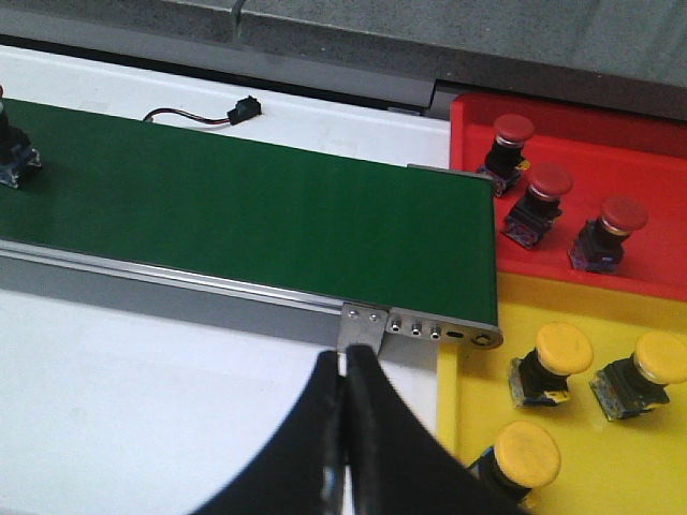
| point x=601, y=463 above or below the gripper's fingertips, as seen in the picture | below |
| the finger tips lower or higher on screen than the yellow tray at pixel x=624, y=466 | higher |
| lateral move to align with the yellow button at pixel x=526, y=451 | 10.3 centimetres right |
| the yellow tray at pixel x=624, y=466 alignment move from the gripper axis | 19.8 centimetres right, 21.1 centimetres down |
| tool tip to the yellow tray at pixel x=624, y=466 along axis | 20.5 centimetres |
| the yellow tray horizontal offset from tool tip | 19.8 centimetres right |
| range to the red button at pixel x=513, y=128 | 49.5 centimetres |
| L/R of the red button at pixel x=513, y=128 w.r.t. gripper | right |
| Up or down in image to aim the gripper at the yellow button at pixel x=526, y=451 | down |
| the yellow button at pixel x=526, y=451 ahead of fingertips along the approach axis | 14.9 centimetres |
